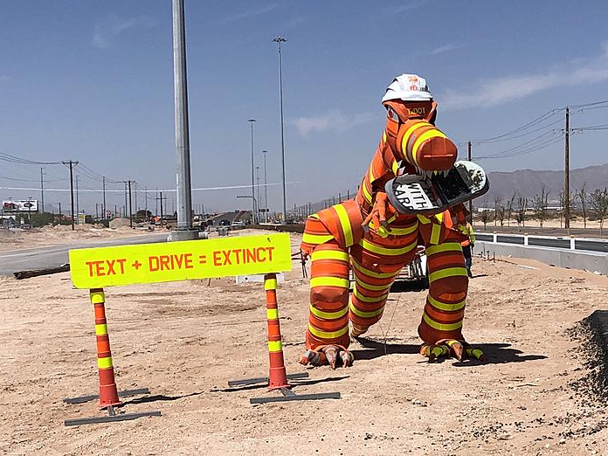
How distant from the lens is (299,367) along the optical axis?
27.7ft

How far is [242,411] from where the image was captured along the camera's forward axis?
6420mm

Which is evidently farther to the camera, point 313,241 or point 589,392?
point 313,241

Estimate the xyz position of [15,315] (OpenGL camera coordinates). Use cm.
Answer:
(-544, -166, -1463)

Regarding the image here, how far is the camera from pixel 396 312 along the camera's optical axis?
13.7 m

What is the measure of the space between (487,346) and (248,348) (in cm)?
308

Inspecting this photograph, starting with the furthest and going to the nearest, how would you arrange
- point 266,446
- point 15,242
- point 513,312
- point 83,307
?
point 15,242
point 83,307
point 513,312
point 266,446

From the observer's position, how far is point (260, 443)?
18.0 feet

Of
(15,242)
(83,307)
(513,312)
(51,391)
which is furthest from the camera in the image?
(15,242)

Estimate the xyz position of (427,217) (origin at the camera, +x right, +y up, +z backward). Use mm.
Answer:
(1355, 110, -8186)

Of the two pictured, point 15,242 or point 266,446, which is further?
point 15,242

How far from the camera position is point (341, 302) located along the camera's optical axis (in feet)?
27.1

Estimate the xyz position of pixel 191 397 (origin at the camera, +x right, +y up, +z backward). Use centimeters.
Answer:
(-105, -158, -714)

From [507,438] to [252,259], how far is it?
2937 mm

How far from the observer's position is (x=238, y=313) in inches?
564

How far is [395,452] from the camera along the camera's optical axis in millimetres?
5149

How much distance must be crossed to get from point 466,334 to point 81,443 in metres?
6.23

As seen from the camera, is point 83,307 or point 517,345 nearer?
point 517,345

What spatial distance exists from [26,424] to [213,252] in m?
2.14

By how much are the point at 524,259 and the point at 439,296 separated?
17705 mm

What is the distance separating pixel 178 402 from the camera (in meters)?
6.95

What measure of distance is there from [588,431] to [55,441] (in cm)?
397

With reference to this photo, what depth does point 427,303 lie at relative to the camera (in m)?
8.48
